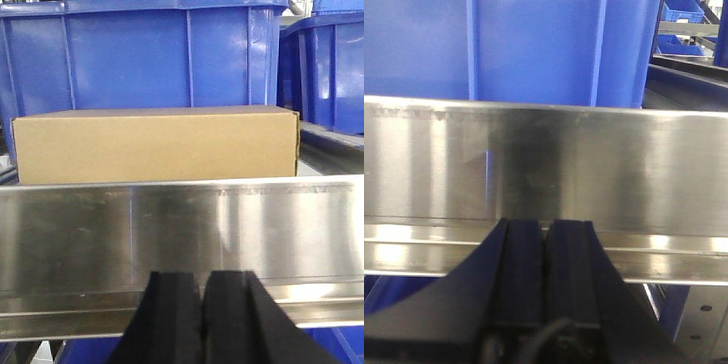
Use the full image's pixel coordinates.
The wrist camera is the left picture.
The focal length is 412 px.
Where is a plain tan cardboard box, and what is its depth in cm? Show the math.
Location: (157, 145)
Edges: (15, 148), (298, 140)
Size in pixels = √((298 - 15)² + (148 - 140)²) = 283 px
Real size ≈ 23.0 cm
Depth = focal length · real size / size in pixels = 412 · 23.0 / 283 = 33.5 cm
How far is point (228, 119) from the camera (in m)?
0.33
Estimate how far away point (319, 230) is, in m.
0.25
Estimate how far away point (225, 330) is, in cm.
8.8
